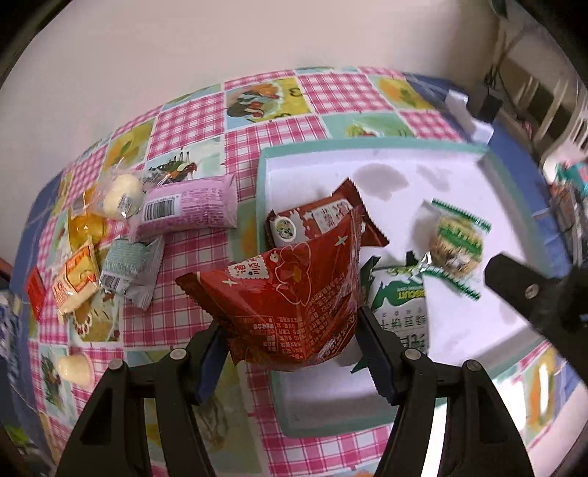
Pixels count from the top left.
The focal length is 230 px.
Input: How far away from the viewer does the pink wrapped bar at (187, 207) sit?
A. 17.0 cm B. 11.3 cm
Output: A
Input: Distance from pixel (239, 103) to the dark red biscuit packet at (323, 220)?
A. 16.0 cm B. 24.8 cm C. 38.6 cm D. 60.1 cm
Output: B
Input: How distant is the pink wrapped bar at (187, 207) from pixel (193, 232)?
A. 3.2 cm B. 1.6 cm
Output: A
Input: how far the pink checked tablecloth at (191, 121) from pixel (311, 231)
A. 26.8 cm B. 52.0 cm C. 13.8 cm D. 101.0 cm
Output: A
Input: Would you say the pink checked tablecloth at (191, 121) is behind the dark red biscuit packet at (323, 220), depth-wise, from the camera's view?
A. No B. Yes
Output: B
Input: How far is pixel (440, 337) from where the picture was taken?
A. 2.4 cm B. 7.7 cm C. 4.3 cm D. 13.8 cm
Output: D
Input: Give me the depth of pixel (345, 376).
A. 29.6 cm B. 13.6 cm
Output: B
